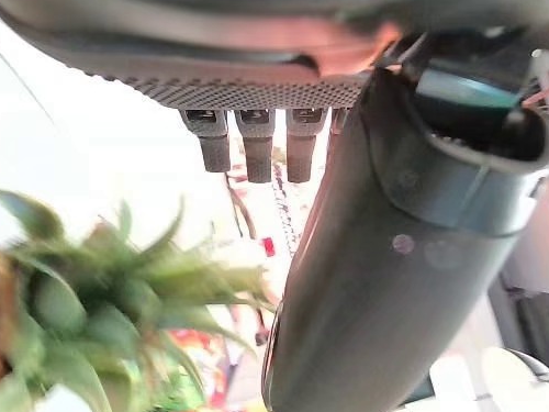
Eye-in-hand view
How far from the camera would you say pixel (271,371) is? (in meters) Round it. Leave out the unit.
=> 0.09
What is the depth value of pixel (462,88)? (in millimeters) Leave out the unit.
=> 51
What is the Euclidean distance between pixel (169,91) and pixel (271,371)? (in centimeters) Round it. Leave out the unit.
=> 8
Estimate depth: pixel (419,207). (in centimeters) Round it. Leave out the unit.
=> 5
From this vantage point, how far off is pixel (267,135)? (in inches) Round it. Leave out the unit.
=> 5
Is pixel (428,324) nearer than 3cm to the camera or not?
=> no
